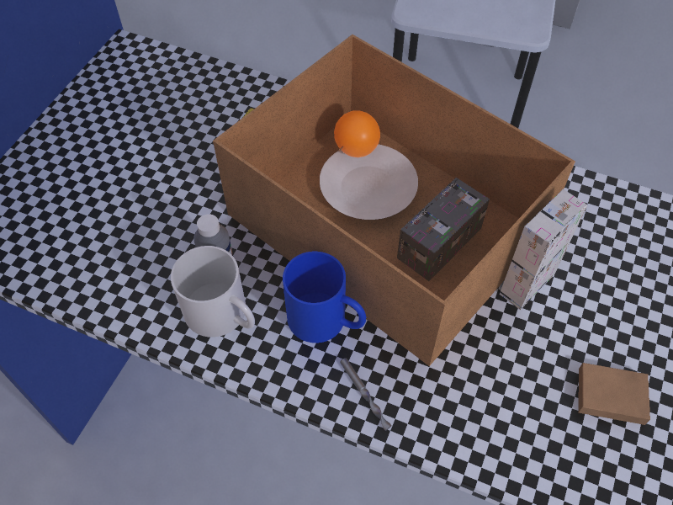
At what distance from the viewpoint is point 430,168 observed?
1187mm

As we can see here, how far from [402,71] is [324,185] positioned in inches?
8.43

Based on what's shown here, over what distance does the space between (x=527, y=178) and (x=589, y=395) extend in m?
0.322

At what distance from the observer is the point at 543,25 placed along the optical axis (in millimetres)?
1965

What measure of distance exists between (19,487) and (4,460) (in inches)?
3.31

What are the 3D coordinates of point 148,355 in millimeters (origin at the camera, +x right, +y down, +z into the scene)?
(-265, 145, 1006)

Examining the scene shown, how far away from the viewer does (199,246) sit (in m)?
1.005

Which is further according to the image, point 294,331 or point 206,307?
point 294,331

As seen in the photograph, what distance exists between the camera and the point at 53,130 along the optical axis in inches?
48.74

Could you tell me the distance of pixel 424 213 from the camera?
104.0 centimetres

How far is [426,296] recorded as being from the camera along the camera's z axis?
866 millimetres

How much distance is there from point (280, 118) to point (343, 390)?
420 mm

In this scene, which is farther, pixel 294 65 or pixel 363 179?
pixel 294 65

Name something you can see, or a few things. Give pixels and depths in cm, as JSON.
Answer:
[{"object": "box", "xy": [442, 228], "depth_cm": 102.5}]

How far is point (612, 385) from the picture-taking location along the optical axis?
0.952 m

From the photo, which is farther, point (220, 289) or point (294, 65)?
point (294, 65)

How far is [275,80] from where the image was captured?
130.9cm

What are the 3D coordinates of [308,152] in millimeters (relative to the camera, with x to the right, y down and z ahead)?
(-48, -168, 1206)
